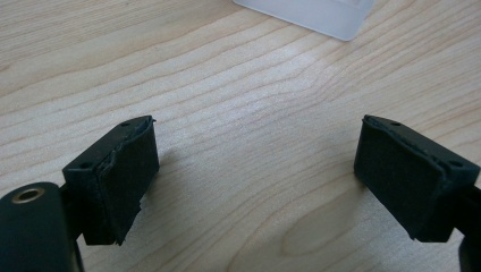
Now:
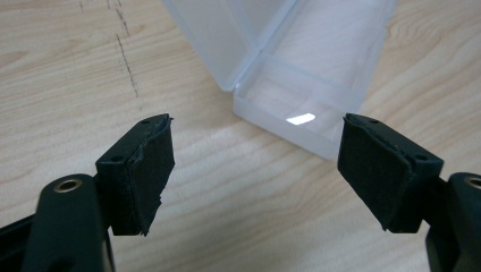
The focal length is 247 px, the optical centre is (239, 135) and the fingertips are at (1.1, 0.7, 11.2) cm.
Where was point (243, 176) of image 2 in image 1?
[246, 60]
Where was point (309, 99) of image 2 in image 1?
out of view
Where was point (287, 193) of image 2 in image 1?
[299, 75]
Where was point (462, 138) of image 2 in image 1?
out of view
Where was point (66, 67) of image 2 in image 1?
out of view
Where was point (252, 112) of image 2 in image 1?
[255, 1]
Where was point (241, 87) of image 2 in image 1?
out of view
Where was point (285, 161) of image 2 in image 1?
[295, 45]
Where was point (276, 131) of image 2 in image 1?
[284, 17]
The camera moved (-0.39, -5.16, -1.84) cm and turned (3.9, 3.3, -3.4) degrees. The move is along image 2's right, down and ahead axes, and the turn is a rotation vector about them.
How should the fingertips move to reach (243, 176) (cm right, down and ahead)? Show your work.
Match in image 1: (246, 60)
Lens distortion: small
Without the rotation = (246, 60) rotated by (-3.9, -3.3, 3.4) degrees = (236, 78)
Shift in y = 78 - 176 = -98 px
Pixels from centre = 78 - 135 = -57 px
Depth = (focal length * move down - pixels from centre * move ahead) / shift = (247 * (-5.16) - (-57) * (-1.84)) / (-98) = (-1274.52 - 104.88) / (-98) = -1379.4 / (-98) = 14.1 cm
Right of the camera = (x - centre x) * depth / focal length = (243 - 239) * 14.1 / 247 = 0.2 cm
Down from the camera = (y - centre y) * depth / focal length = (176 - 135) * 14.1 / 247 = 2.3 cm
From the fingertips = (right, down, depth) - fingertips = (0.2, 2.3, 14.1) - (1.1, 0.7, 11.2) = (-0.9, 1.6, 2.9) cm
Is that point where the fingertips would close? no
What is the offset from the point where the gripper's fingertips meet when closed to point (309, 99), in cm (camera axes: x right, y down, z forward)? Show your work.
Match in image 1: out of view, so can't triangulate
Depth by eye ~ 17.3 cm
Right of the camera = (x - centre x) * depth / focal length = (309 - 239) * 17.3 / 247 = 4.9 cm
Down from the camera = (y - centre y) * depth / focal length = (99 - 135) * 17.3 / 247 = -2.5 cm
From the fingertips = (right, down, depth) - fingertips = (4.9, -2.5, 17.3) - (1.1, 0.7, 11.2) = (3.8, -3.2, 6.1) cm
Is that point where the fingertips would close? no
